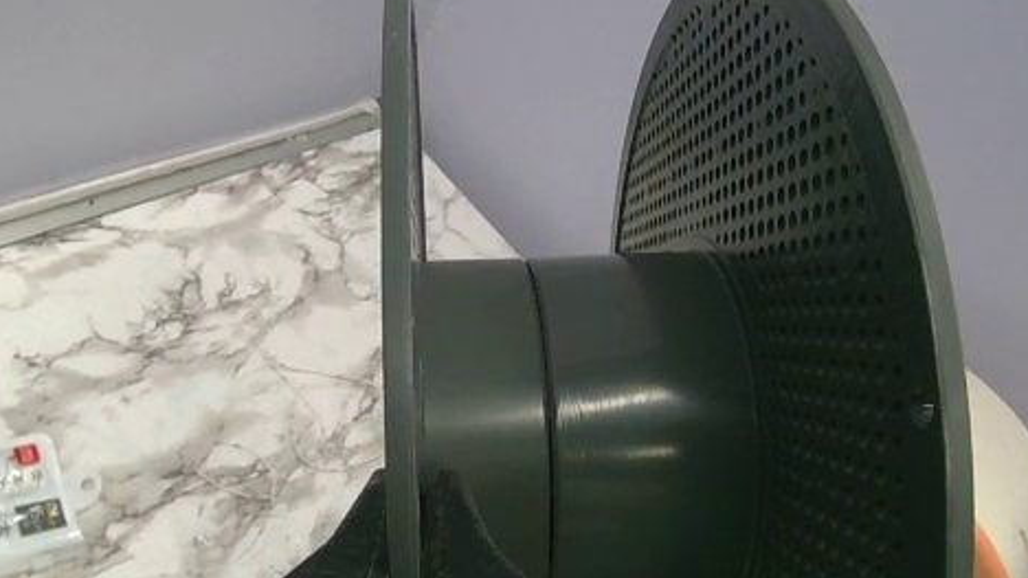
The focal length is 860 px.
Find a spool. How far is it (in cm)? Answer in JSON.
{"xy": [704, 425], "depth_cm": 16.2}
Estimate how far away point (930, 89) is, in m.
0.629
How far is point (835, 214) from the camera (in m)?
0.136
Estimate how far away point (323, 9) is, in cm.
71.1
